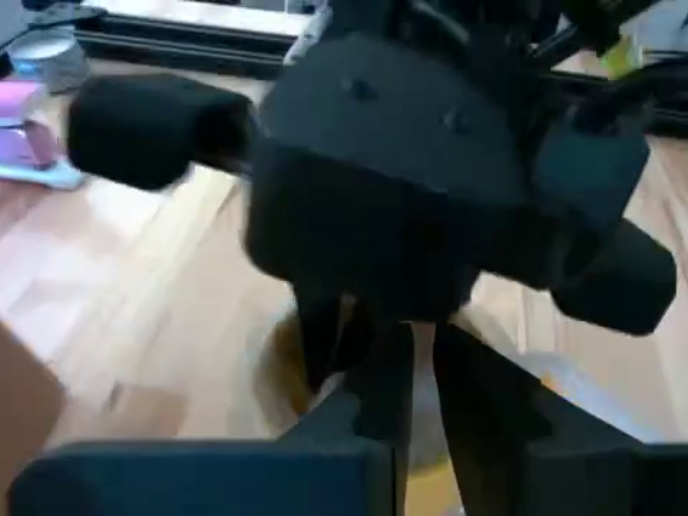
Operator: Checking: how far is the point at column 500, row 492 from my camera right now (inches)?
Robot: About 2.5 in from the camera.
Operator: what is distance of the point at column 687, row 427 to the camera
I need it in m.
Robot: Around 0.250 m.
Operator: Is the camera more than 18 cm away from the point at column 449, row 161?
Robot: Nope.
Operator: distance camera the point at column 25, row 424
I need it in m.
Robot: Close to 0.237 m.
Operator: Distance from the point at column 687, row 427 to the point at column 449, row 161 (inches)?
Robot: Approximately 10.9 in.
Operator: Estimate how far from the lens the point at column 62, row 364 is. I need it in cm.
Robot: Roughly 28.4 cm.
